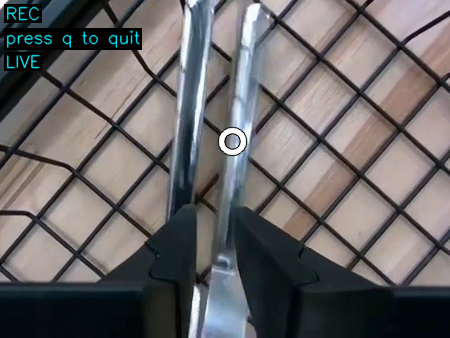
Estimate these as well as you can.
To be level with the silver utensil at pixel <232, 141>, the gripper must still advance 1.0 inches.
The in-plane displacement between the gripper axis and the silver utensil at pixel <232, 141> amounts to 0.3 inches right and 0.9 inches up.
